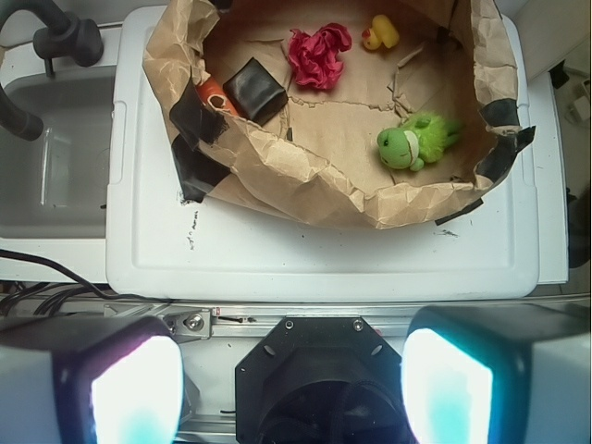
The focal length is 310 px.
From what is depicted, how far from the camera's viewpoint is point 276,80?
27.9 cm

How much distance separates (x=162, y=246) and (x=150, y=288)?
4.1cm

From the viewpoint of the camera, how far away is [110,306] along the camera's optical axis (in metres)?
0.293

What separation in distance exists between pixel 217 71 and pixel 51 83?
0.191m

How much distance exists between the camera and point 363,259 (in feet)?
0.918

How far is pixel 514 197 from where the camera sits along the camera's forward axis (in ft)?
0.928

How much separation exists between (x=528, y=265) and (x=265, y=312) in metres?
0.260

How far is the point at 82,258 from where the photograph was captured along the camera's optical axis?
30.0 cm

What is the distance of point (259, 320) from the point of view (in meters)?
0.283

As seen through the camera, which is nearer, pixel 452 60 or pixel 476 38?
pixel 476 38

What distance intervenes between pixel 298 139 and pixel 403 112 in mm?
105

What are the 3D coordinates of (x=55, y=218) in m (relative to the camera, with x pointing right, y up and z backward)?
(-0.238, 0.008, -0.310)

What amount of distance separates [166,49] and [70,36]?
16.1cm

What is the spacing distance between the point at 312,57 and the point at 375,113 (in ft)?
0.260

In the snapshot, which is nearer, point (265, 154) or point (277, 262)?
point (265, 154)

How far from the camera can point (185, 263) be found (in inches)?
11.14

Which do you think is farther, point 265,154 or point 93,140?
point 93,140

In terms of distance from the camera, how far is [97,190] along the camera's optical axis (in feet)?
1.010

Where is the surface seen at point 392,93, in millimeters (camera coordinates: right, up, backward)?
(108, 129, -291)

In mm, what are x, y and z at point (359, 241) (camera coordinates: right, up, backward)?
(72, -14, -281)

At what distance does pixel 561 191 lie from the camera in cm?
28.4
